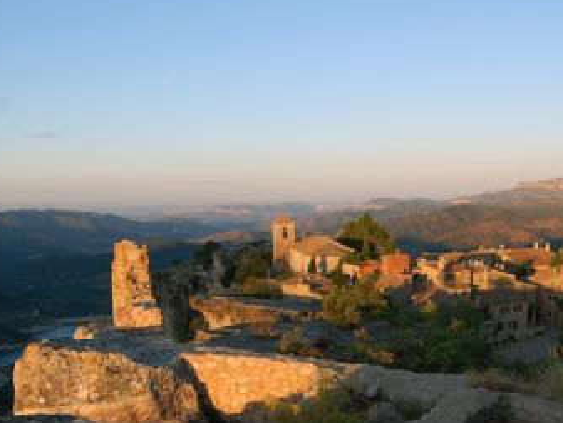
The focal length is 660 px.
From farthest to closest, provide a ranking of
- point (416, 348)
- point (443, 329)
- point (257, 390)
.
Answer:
1. point (443, 329)
2. point (416, 348)
3. point (257, 390)

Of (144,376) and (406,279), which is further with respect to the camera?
(406,279)

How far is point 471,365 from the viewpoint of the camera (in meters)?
12.0

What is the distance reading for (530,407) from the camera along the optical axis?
6870 mm

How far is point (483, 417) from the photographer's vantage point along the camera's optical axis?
682 centimetres

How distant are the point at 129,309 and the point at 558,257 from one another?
42.4 metres

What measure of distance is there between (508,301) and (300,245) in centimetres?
1430

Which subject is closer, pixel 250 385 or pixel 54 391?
pixel 54 391

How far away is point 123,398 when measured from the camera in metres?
6.58

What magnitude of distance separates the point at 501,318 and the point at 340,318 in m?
19.9

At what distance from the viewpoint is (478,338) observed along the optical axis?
1423 cm

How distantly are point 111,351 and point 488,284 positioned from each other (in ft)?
112

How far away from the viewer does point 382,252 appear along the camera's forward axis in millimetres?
44216

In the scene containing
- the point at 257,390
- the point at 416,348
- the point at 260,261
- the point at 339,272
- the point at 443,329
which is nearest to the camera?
the point at 257,390

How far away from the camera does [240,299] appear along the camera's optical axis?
25447 mm

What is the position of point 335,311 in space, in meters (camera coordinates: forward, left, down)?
(18.74, -1.55, 2.86)

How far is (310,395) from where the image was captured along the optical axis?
7862 millimetres

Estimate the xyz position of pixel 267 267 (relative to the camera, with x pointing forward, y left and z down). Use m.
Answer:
(40.43, 0.88, 3.48)

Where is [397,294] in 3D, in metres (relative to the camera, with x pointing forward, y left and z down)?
(30.57, -5.38, 3.87)

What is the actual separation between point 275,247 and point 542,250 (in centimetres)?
2458

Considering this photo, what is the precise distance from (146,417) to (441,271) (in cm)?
3332

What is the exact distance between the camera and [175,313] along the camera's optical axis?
21.1 m
